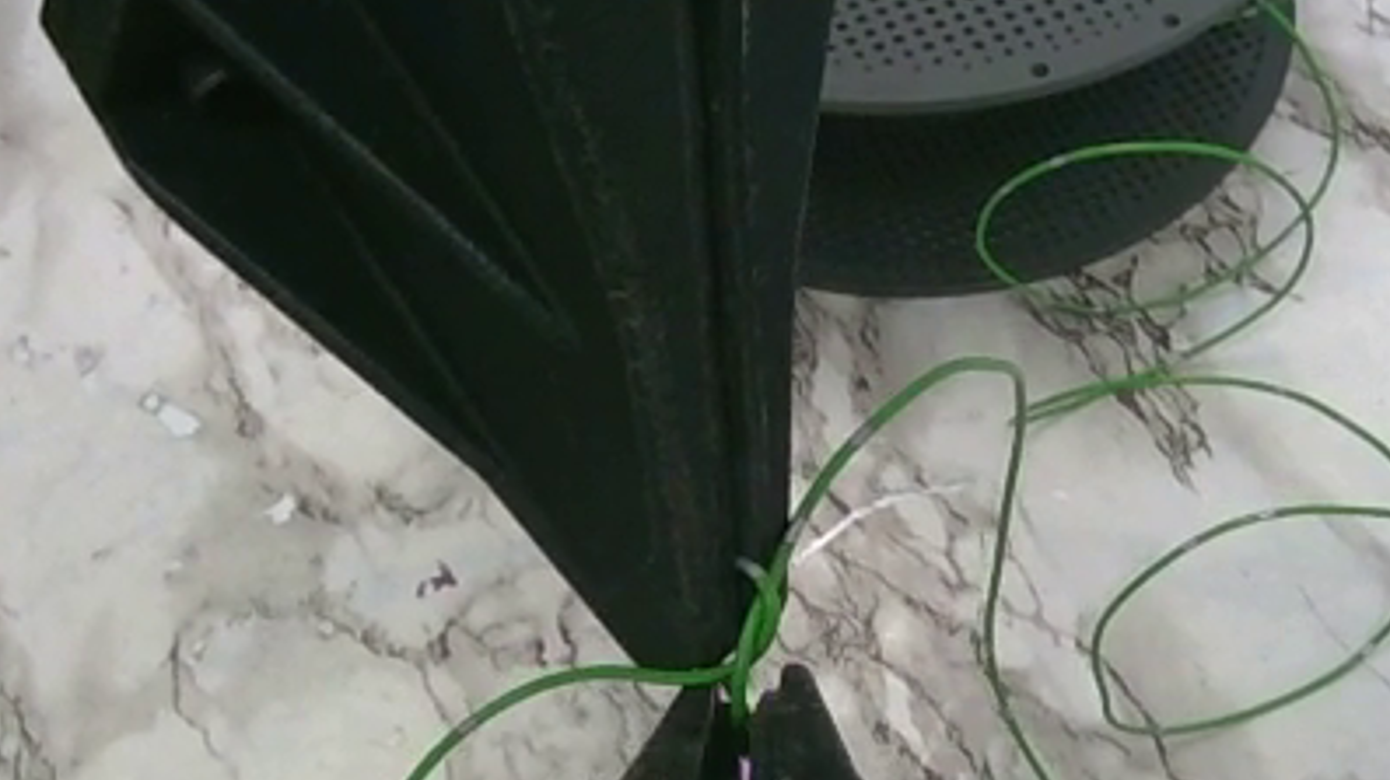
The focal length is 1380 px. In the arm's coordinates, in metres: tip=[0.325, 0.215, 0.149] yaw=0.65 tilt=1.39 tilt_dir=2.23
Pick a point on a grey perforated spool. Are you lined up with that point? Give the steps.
Grey perforated spool: pixel (898, 194)
Where the gripper would land if it went straight down: (765, 697)
Gap right in the picture ≈ 0.019 m
Gap up in the picture ≈ 0.184 m
Picture right, in the arm's axes = (cos(yaw), sin(yaw)) = (cos(0.65), sin(0.65)) = (0.796, 0.605)
Picture up, in the arm's axes = (-sin(yaw), cos(yaw)) = (-0.605, 0.796)
Move = gap right × picture right + gap up × picture up = 0.019 × (0.796, 0.605) + 0.184 × (-0.605, 0.796) = (-0.096, 0.158) m
Target = tip + move = (0.325, 0.215) + (-0.096, 0.158) = (0.229, 0.373) m
Length of the move = √((-0.096)² + 0.158²) = 0.185 m
Lined up (within 0.02 m)? 0.185 ≥ 0.02, so no
